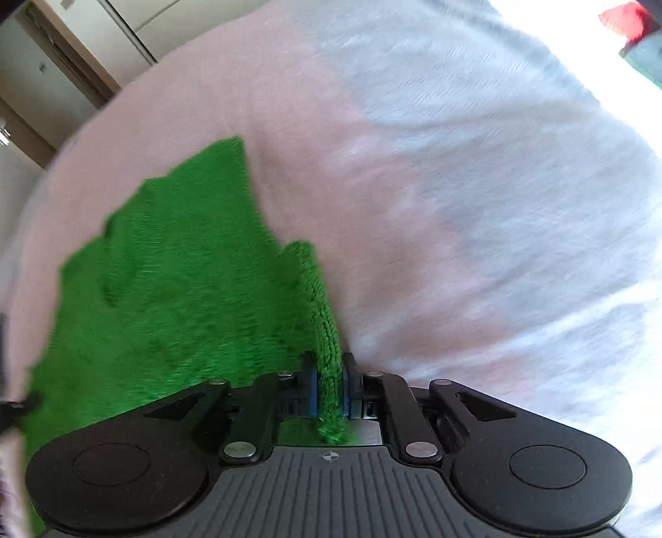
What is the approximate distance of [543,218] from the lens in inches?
6.71

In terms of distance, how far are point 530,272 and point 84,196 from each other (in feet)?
2.512

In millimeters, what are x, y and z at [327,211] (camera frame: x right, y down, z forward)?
(-4, -61, 246)

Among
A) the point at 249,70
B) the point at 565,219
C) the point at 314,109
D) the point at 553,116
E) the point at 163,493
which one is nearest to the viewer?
the point at 163,493

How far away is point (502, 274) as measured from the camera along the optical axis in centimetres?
16.8

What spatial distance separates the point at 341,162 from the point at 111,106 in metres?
1.142

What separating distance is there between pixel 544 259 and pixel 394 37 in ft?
1.400

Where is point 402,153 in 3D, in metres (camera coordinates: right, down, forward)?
(0.061, -0.115, 0.245)

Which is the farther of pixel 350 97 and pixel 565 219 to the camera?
pixel 350 97

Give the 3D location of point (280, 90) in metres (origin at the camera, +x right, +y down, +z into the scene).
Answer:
(-0.074, -0.279, 0.371)

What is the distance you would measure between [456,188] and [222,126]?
1.111ft

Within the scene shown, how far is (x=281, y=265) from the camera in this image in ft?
0.703

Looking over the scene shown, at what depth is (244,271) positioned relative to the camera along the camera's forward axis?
209 mm

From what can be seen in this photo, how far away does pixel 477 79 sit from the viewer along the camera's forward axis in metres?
0.275

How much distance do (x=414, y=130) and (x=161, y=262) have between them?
0.255m

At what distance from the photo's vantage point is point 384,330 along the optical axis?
18.3 centimetres

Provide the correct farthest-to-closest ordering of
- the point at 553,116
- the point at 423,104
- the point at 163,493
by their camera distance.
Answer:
the point at 423,104 → the point at 553,116 → the point at 163,493

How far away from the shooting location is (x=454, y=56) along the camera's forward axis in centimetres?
30.6

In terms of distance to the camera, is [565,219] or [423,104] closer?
[565,219]

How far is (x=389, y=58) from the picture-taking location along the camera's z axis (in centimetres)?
33.6

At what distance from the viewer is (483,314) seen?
165mm

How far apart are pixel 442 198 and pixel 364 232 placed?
0.205 ft

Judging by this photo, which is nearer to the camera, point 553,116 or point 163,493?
point 163,493
